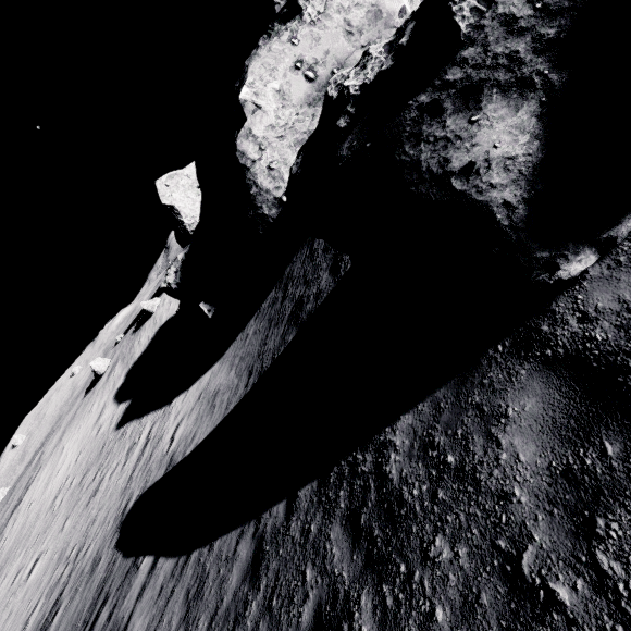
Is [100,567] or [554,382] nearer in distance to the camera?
[554,382]

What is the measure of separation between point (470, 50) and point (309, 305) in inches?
317

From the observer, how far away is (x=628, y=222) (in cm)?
306

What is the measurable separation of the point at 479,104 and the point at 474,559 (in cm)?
409

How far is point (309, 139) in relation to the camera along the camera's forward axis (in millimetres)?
6102

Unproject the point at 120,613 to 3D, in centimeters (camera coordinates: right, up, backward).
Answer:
(-593, -896, -1065)

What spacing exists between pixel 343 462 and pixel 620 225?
4.34 m

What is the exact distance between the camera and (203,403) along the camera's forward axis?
56.2 ft

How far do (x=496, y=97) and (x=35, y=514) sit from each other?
40.4 m

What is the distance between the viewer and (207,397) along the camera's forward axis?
56.4 feet

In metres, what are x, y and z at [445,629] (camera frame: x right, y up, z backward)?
(1.01, -2.46, -2.85)

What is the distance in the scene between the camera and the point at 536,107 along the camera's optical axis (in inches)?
124

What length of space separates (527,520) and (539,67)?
3.82m

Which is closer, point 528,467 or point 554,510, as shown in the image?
point 554,510

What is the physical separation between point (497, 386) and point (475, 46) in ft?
11.0

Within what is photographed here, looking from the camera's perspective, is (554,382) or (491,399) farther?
(491,399)

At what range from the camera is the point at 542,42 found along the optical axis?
3.09 meters

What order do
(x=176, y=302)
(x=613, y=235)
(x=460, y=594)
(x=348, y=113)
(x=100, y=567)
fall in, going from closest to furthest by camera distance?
(x=460, y=594) → (x=613, y=235) → (x=348, y=113) → (x=100, y=567) → (x=176, y=302)

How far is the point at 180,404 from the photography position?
2076 centimetres

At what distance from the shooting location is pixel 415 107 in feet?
12.3

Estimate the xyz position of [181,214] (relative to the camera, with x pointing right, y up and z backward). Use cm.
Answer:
(-1304, 974, -3291)

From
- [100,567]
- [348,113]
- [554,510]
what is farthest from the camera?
[100,567]

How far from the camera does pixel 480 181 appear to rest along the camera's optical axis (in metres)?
3.35
